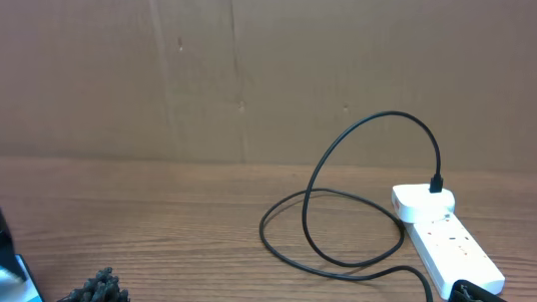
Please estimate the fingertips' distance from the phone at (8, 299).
I'd put it at 38.2 centimetres.
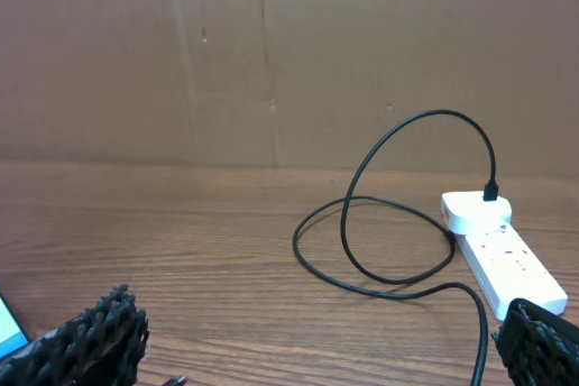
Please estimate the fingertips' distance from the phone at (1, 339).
I'd put it at 36.3 centimetres.
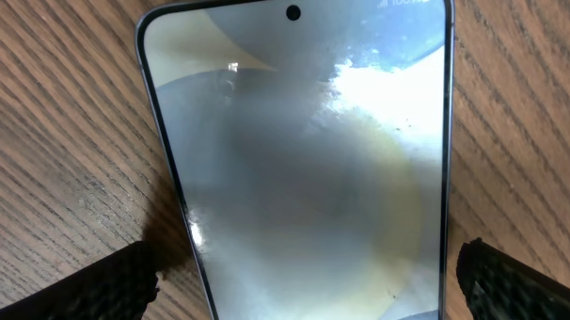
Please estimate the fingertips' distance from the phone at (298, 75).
I'd put it at 5.5 centimetres.
